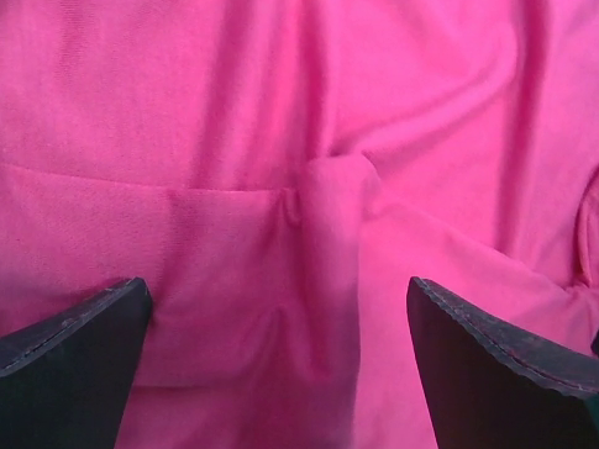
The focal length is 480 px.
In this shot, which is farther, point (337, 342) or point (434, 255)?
point (434, 255)

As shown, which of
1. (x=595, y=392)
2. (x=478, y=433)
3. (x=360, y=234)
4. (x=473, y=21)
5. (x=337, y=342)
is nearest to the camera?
(x=595, y=392)

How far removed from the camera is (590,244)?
238 millimetres

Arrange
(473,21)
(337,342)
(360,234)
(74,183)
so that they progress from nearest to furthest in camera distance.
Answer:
(74,183)
(337,342)
(360,234)
(473,21)

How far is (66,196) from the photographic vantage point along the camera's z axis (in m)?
0.136

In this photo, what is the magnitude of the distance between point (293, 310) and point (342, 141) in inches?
2.53

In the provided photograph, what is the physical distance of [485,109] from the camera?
0.216 meters

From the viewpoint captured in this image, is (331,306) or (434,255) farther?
(434,255)

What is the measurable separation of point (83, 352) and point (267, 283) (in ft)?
0.226

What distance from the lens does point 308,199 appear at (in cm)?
16.3

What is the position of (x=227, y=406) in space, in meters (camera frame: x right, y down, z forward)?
(-0.024, 0.061, 0.158)

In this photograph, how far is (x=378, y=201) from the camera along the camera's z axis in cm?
18.6

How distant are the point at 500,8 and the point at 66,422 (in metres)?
0.235

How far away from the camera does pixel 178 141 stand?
0.502 ft

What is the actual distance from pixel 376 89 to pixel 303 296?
0.278 ft

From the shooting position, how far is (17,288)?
0.422 ft

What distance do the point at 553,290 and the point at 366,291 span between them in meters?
0.101

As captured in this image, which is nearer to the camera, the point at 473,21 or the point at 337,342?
the point at 337,342

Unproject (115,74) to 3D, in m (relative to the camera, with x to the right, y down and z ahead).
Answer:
(-0.056, -0.045, 0.146)

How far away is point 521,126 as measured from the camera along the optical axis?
223 mm

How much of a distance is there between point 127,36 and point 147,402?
0.113 metres

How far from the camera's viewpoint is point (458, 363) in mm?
107

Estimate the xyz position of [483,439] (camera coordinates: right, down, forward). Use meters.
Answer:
(0.036, 0.042, 0.094)
